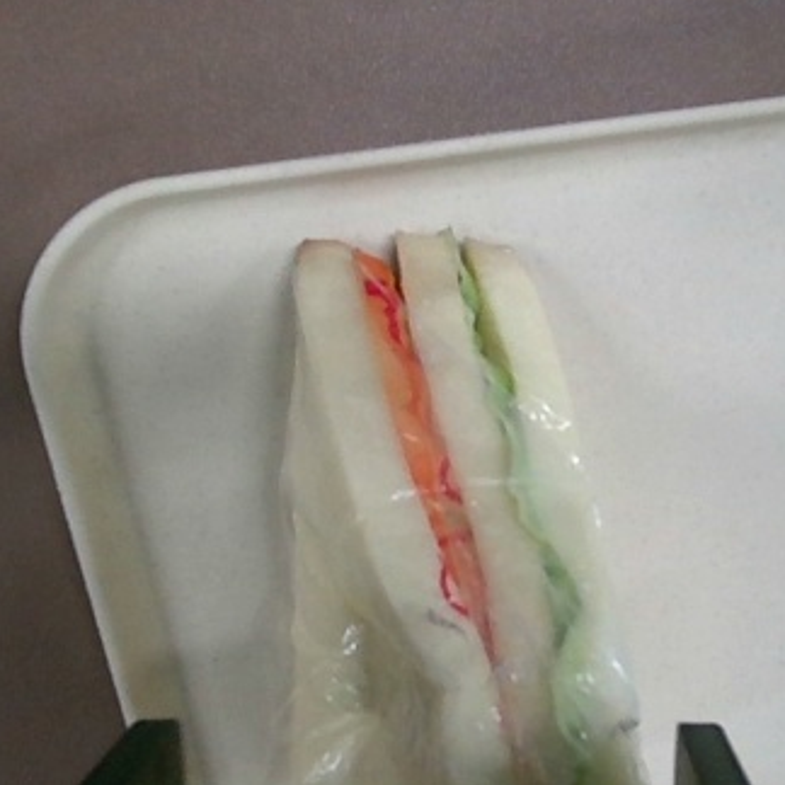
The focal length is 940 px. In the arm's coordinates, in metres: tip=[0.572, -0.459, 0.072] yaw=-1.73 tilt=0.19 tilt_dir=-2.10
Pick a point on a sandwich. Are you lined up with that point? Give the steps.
Sandwich: pixel (451, 577)
Spot straight below the gripper: (436, 744)
Offset right in the picture ≈ 0.004 m
Offset up in the picture ≈ 0.029 m
Picture right, in the arm's axes = (cos(yaw), sin(yaw)) = (cos(-1.73), sin(-1.73)) = (-0.159, -0.987)
Picture up, in the arm's axes = (-sin(yaw), cos(yaw)) = (0.987, -0.159)
Move = offset right · picture right + offset up · picture up = 0.004 · (-0.159, -0.987) + 0.029 · (0.987, -0.159) = (0.028, -0.009) m
New position = tip + move = (0.572, -0.459) + (0.028, -0.009) = (0.600, -0.468) m
Length of the move = √(0.028² + (-0.009)²) = 0.029 m
Lined up (within 0.02 m)? 0.029 ≥ 0.02, so no
